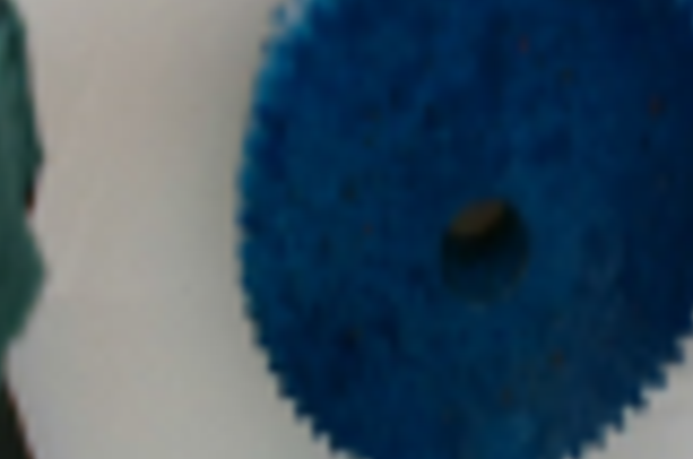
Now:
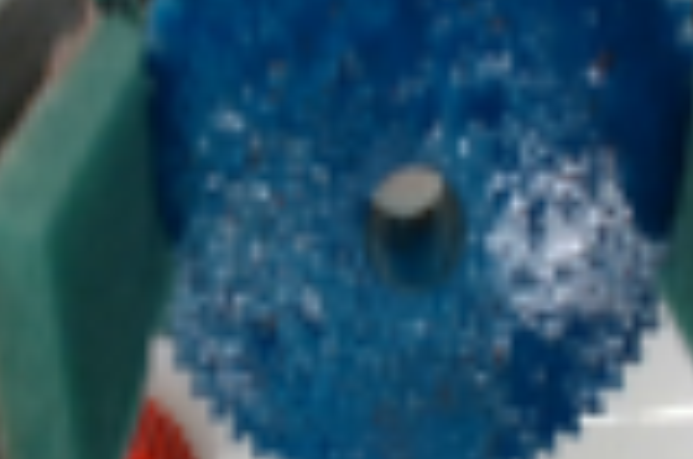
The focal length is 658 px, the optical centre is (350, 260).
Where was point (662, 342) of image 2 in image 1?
out of view
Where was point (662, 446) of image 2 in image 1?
out of view
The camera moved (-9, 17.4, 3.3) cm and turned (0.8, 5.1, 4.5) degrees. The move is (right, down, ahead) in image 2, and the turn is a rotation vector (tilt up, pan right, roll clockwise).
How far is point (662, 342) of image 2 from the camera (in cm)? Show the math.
Match in image 1: out of view, so can't triangulate
Estimated depth ≈ 30.4 cm
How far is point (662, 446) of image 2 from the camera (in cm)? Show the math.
Match in image 1: out of view, so can't triangulate
Estimated depth ≈ 32.2 cm
